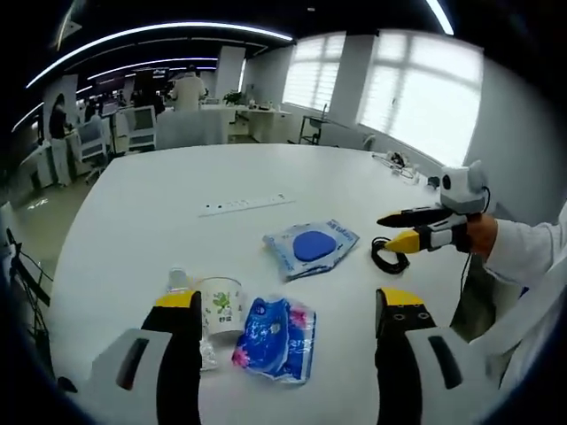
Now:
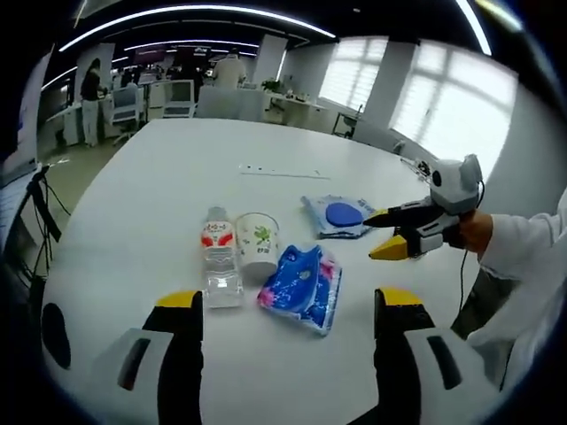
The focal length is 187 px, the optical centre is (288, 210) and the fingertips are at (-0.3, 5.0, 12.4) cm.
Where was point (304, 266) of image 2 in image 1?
[273, 318]
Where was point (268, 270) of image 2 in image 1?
[236, 334]
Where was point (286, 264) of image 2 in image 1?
[255, 319]
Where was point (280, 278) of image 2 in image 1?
[251, 335]
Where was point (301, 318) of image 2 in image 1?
[275, 377]
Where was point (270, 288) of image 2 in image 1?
[243, 346]
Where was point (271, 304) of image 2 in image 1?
[246, 363]
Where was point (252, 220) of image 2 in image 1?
[210, 285]
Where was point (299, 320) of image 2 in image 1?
[273, 379]
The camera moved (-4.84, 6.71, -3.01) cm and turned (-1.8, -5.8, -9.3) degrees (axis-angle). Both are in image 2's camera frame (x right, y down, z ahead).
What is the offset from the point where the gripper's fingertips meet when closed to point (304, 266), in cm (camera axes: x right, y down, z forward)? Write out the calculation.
Match in image 1: (273, 318)
Lens distortion: too large to triangulate
Estimated depth ≈ 29.5 cm
Right of the camera ≈ 2.6 cm
Down from the camera ≈ 9.0 cm
From the fingertips = (right, down, depth) − fingertips = (2.6, 9.0, 29.5) − (-0.3, 5.0, 12.4) = (2.9, 4.0, 17.1) cm
Between the fingers? no
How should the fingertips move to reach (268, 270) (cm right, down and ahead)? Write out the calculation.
Match in image 1: (236, 334)
Lens distortion: too large to triangulate
Estimated depth ≈ 25.4 cm
Right of the camera ≈ -2.8 cm
Down from the camera ≈ 8.4 cm
From the fingertips = (right, down, depth) − fingertips = (-2.8, 8.4, 25.4) − (-0.3, 5.0, 12.4) = (-2.5, 3.4, 13.0) cm
Between the fingers? no
